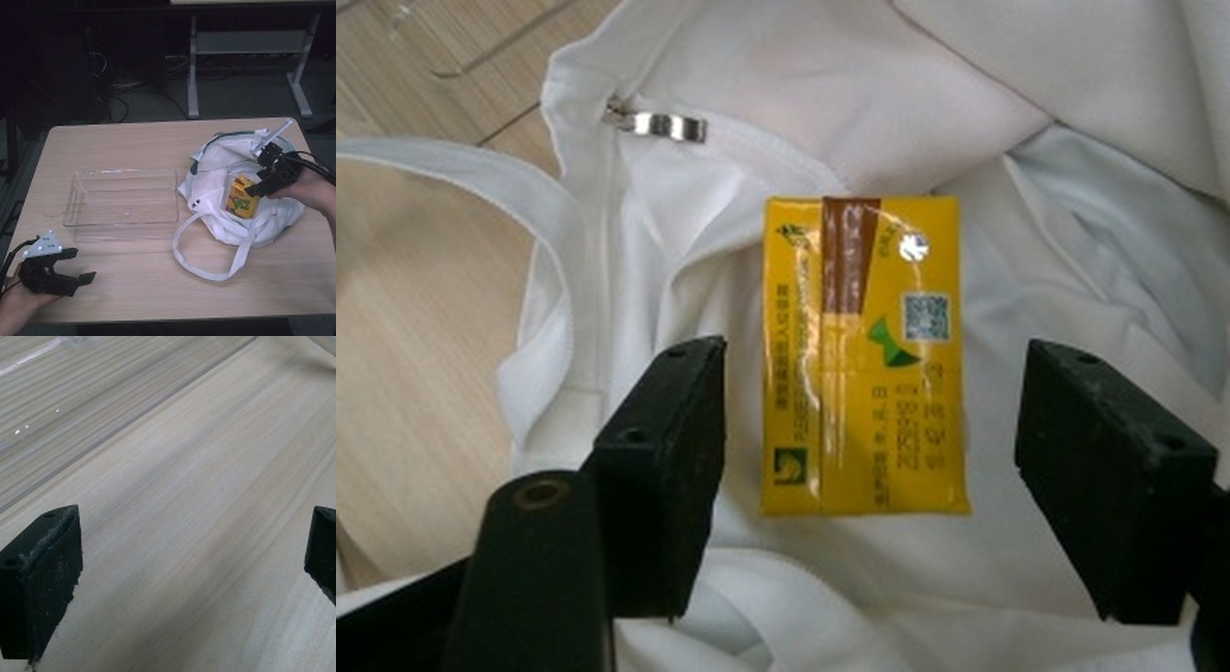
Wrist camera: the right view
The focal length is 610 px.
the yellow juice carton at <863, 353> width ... 3.7 centimeters
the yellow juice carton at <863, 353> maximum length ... 6.0 centimeters
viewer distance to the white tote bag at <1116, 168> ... 19.9 centimeters
